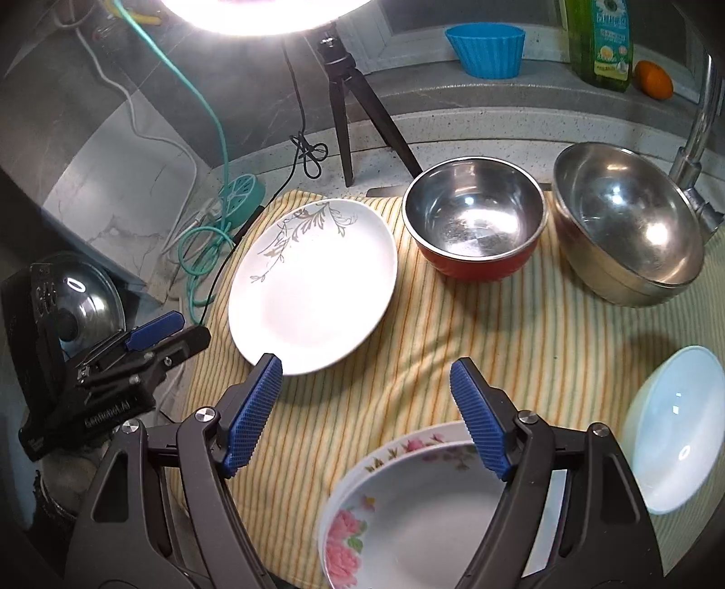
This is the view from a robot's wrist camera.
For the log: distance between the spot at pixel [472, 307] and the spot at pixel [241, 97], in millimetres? 457 mm
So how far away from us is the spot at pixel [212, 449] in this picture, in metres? 0.060 m
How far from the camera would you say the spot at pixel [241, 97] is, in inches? 13.8 in
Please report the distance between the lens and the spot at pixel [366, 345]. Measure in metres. 0.223 m
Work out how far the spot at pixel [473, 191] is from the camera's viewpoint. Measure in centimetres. 21.8 cm
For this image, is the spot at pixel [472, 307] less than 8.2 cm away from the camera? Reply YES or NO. NO
